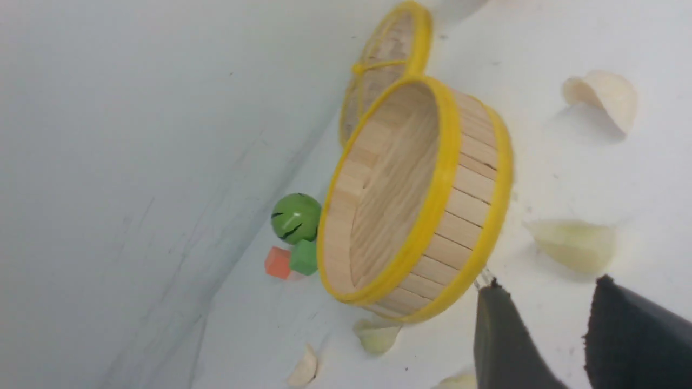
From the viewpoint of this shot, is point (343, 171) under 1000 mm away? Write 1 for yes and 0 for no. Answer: 1
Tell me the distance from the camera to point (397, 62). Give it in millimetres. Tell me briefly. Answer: 604 mm, roughly.
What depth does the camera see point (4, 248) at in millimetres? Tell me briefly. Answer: Roughly 997 mm from the viewpoint.
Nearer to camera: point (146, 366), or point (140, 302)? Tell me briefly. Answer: Point (140, 302), it seems.
